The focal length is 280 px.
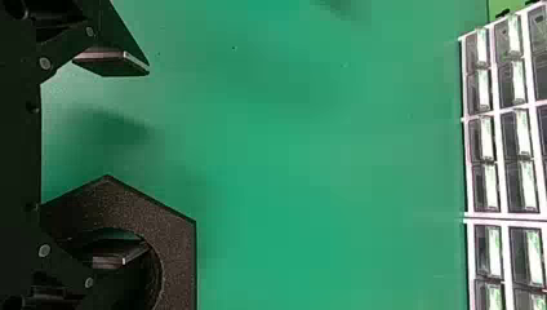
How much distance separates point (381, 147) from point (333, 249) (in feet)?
0.456

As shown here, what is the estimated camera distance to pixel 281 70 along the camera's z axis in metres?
0.263

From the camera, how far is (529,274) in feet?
1.166

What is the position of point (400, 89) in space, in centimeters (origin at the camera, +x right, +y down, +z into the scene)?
(17.1, -9.2, 37.6)

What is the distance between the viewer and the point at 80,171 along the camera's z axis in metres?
0.165

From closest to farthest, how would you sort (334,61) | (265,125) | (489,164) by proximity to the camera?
(265,125)
(334,61)
(489,164)

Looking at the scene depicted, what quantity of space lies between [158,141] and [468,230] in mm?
460

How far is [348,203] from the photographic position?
11.47 inches

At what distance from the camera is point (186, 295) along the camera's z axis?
155 millimetres

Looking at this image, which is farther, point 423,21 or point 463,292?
point 423,21

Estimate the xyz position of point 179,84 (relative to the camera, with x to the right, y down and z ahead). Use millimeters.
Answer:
(-70, -54, 206)

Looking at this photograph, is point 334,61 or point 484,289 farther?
point 484,289

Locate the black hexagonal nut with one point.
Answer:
[177, 248]

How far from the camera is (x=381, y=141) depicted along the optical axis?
1.104 feet

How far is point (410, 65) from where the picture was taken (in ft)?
1.316

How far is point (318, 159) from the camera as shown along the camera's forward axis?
0.900 ft

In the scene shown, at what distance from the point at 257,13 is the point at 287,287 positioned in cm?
24.6

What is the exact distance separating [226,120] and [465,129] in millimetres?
430
